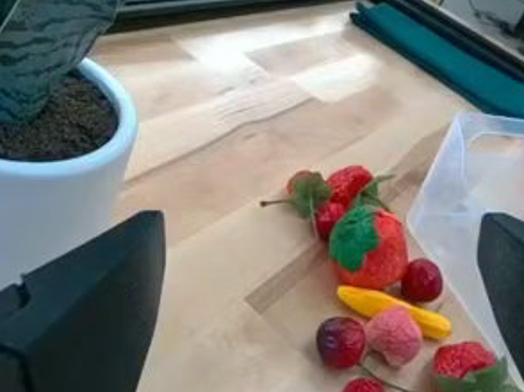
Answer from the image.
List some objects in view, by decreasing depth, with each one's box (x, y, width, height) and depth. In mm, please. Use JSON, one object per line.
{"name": "red strawberry", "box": [326, 166, 48, 41], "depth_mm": 408}
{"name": "red strawberry", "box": [260, 171, 72, 48], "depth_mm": 402}
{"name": "red strawberry", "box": [314, 201, 32, 41], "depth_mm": 388}
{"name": "red strawberry", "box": [401, 258, 43, 45], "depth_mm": 350}
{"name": "red strawberry", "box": [330, 205, 78, 85], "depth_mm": 343}
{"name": "yellow toy banana", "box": [337, 285, 116, 55], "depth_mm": 331}
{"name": "pink lychee", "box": [365, 306, 57, 61], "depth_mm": 310}
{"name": "red strawberry", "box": [315, 317, 52, 52], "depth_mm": 295}

